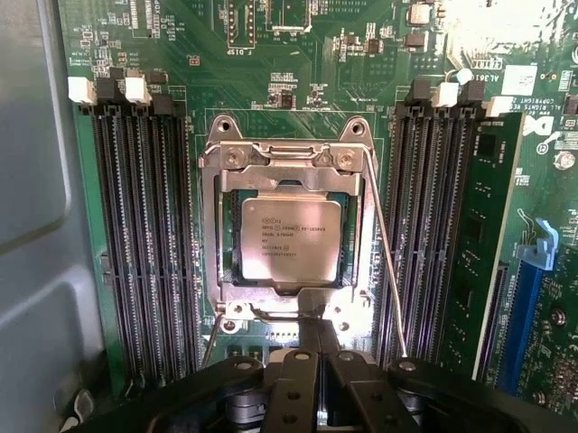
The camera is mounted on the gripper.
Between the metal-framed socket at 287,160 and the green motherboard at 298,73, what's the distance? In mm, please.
around 35mm
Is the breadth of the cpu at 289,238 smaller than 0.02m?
nope
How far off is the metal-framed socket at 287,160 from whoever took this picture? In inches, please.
around 5.8in
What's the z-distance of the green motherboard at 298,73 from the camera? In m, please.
around 0.145m
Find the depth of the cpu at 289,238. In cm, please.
around 15.7cm
